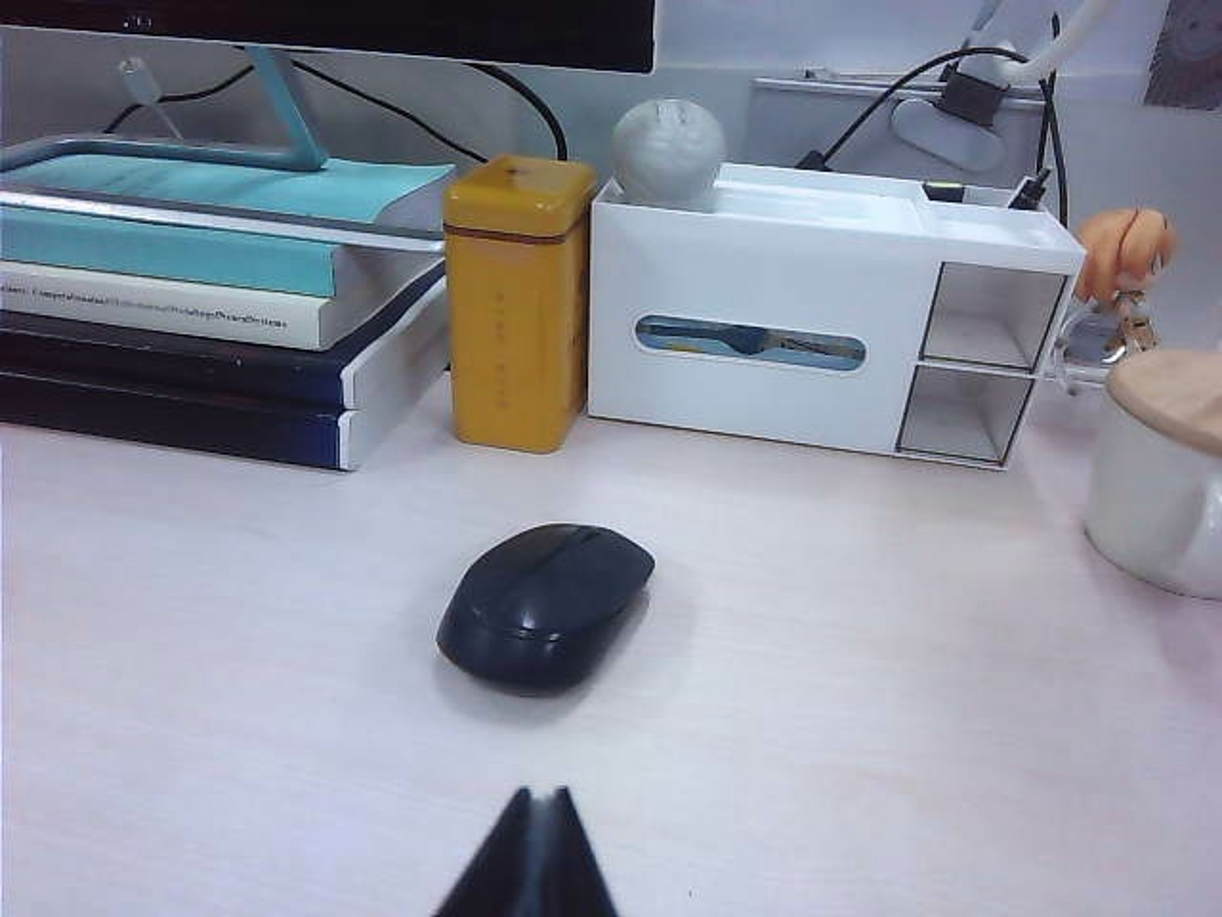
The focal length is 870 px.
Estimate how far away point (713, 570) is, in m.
0.38
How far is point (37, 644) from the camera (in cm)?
31.8
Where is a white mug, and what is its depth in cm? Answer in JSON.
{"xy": [1165, 474], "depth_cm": 35.5}
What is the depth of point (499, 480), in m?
0.43
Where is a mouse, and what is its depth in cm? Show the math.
Location: (548, 604)
Opposite edges: (478, 560), (610, 648)
Apparent size = sqrt((610 - 478)^2 + (648 - 560)^2) = 159 px
Actual size: about 6.1 cm
Distance from the camera = focal length * actual size / apparent size = 870 * 6.1 / 159 = 33.4 cm
